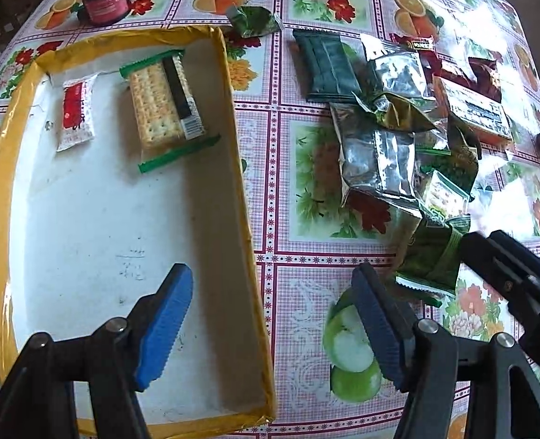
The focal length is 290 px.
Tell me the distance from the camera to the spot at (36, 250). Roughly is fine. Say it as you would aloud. seventeen centimetres
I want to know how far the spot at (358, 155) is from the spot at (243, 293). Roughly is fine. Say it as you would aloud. twelve centimetres
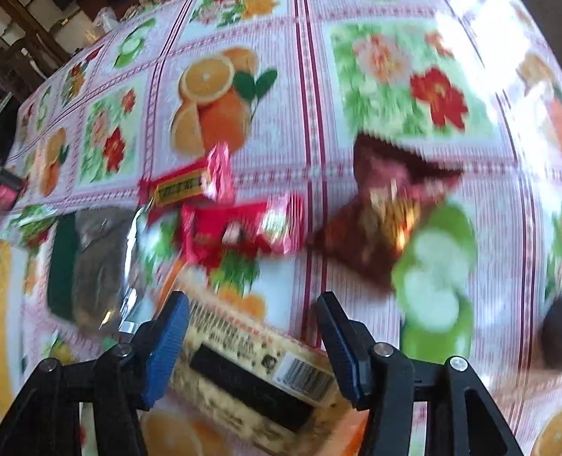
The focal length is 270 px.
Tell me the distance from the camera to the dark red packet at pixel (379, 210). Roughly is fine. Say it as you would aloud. ten centimetres
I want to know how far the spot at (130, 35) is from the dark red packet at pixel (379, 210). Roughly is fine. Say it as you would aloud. thirty-three centimetres
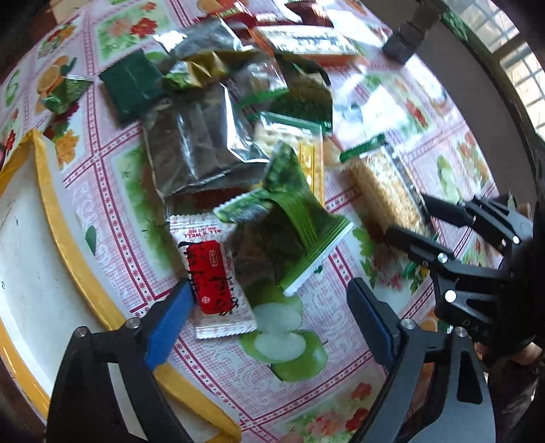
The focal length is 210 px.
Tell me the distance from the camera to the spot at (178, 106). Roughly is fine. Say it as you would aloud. eleven centimetres
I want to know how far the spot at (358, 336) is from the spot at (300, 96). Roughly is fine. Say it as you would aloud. eighteen centimetres
